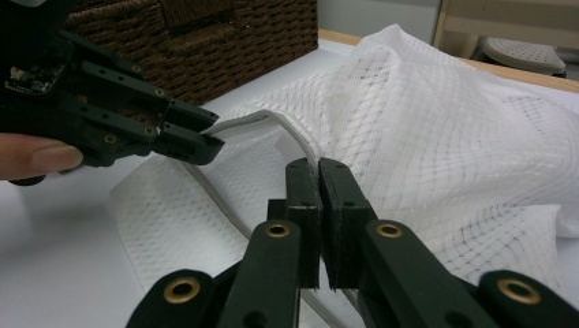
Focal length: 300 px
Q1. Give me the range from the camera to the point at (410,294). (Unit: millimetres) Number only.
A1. 50

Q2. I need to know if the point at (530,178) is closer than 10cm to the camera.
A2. Nope

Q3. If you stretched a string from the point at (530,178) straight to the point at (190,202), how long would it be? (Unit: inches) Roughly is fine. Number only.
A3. 9

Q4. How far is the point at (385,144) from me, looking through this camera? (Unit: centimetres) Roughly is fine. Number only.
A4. 14

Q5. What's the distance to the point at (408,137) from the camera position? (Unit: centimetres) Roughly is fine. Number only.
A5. 16

